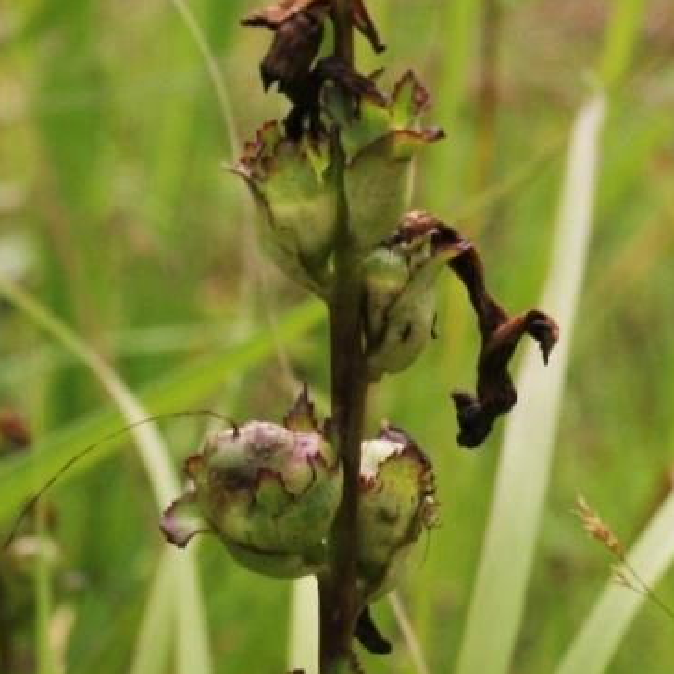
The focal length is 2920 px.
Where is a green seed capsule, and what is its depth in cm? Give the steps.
Location: (263, 493)
Edge pixels: (173, 543), (336, 454)
Span in pixels = sqrt((336 - 173)**2 + (543 - 454)**2) = 186 px
Actual span ~ 1.3 cm
Distance = focal length * actual span / span in pixels = 2920 * 1.3 / 186 = 20.4 cm
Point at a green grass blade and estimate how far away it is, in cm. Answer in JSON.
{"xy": [502, 586], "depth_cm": 26.9}
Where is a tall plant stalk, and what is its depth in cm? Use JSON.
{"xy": [341, 536], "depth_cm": 21.6}
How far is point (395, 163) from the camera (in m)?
0.207
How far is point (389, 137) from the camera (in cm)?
20.7
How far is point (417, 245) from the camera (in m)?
0.212
